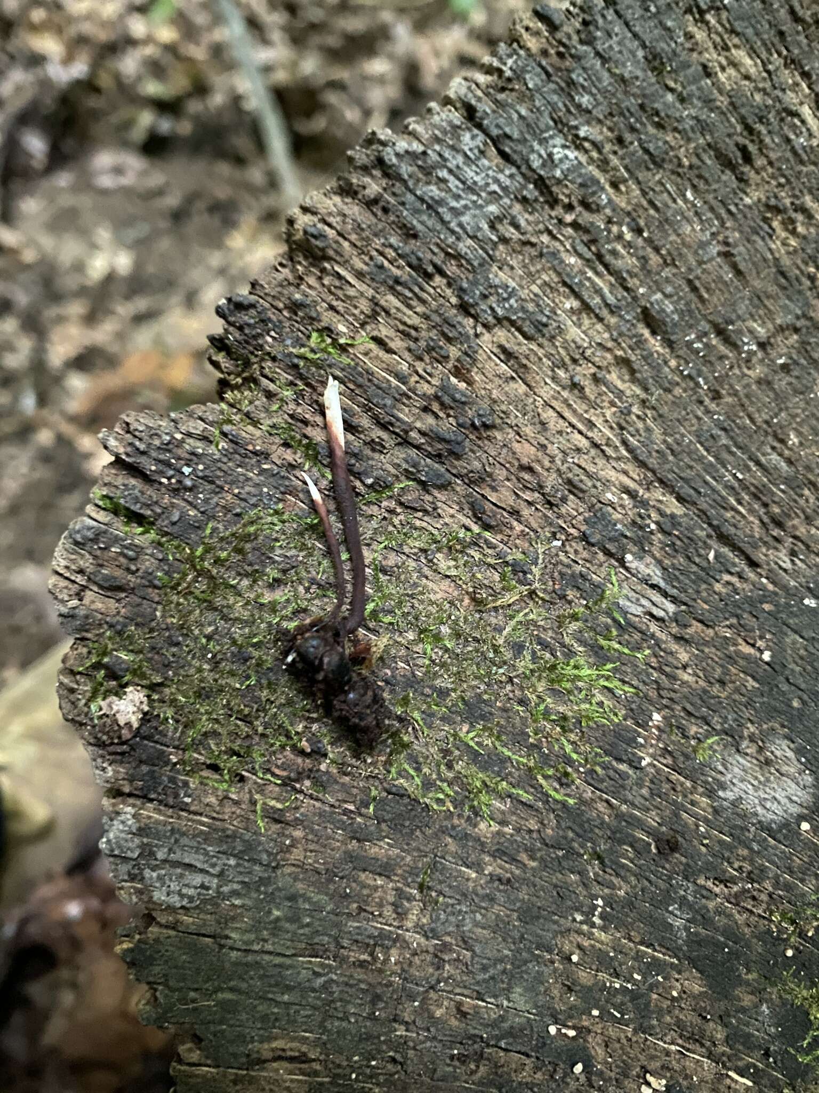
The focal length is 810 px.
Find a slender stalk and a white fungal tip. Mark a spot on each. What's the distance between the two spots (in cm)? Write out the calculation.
Slender stalk: pixel (346, 507), depth: about 16.2 cm
White fungal tip: pixel (333, 410), depth: about 16.3 cm
Difference in the image plane: about 2.0 cm
Depth difference = 16.3 - 16.2 = 0.1 cm
Distance = sqrt(difference in the image plane^2 + depth difference^2) = sqrt(2.0^2 + 0.1^2) = 2.0 cm
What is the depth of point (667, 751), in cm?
17.1
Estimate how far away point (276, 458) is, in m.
0.162
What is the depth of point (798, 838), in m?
0.172
